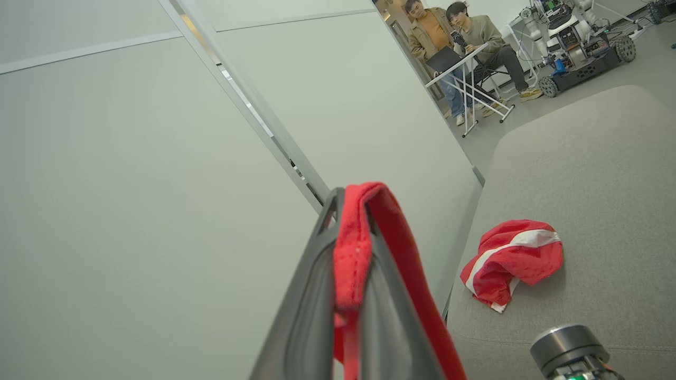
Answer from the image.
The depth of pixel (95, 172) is 18 in.
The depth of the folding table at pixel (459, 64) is 94 in.
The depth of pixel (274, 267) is 24 in.
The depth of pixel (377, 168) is 37 in.
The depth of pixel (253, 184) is 25 in.
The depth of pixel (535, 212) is 24 in.
